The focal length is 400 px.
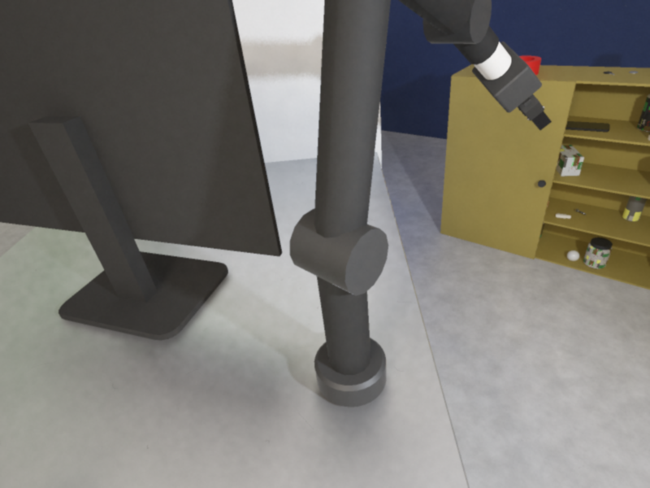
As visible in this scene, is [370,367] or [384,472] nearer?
[384,472]

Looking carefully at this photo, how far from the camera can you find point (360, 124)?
293mm

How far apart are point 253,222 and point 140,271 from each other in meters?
0.221

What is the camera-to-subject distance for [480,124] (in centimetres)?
151.9

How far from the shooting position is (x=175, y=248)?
0.733 metres

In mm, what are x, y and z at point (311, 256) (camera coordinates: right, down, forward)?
(-12, 11, 341)

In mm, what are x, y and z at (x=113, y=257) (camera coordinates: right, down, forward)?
(-297, 19, 559)

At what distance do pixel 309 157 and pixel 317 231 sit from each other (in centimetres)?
72.4

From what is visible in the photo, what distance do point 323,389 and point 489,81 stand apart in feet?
1.652

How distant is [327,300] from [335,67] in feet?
0.648

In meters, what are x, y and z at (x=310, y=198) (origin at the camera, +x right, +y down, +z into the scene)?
(-0.030, -0.095, 0.842)

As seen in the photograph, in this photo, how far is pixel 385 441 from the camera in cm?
39.4

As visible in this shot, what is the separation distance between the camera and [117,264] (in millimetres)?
566

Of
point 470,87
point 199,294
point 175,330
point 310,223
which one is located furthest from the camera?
point 470,87

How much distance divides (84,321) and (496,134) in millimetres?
1456

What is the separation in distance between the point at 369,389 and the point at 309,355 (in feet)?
0.338

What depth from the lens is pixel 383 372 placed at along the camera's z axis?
0.426 meters

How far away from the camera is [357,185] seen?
0.313 meters

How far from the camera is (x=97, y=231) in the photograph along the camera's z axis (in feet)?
1.762

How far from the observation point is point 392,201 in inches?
86.61

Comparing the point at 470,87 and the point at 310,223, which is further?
the point at 470,87

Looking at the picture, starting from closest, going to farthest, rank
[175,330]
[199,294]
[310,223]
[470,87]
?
[310,223] < [175,330] < [199,294] < [470,87]

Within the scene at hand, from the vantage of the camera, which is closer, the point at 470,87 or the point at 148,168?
the point at 148,168
